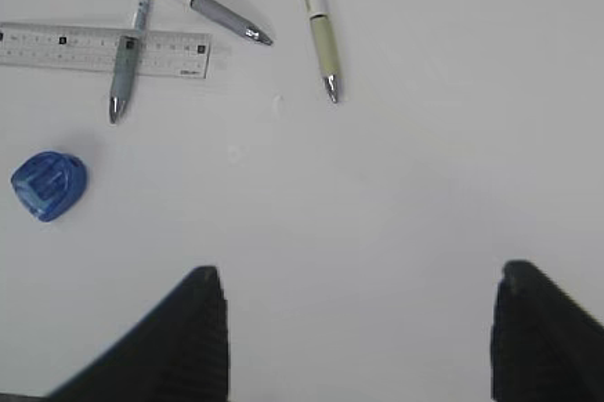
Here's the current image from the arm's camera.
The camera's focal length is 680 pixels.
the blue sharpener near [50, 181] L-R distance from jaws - left: 18.5cm
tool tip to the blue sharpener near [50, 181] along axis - 28.2cm
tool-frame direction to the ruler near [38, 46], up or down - down
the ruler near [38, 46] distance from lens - 45.5cm
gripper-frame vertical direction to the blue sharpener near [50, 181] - down
